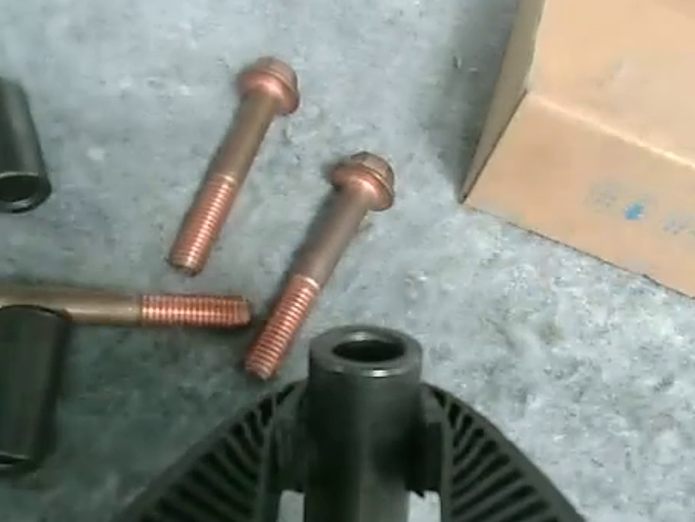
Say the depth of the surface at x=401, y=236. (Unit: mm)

210 millimeters.

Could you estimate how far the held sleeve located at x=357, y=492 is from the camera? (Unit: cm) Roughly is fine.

12 centimeters.

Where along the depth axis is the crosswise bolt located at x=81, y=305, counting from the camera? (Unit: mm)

173 millimeters.

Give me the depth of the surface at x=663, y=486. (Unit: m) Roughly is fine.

0.18 meters.

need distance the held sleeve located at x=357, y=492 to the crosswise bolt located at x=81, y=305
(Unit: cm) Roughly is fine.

9 centimeters.

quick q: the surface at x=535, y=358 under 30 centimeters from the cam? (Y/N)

Y.

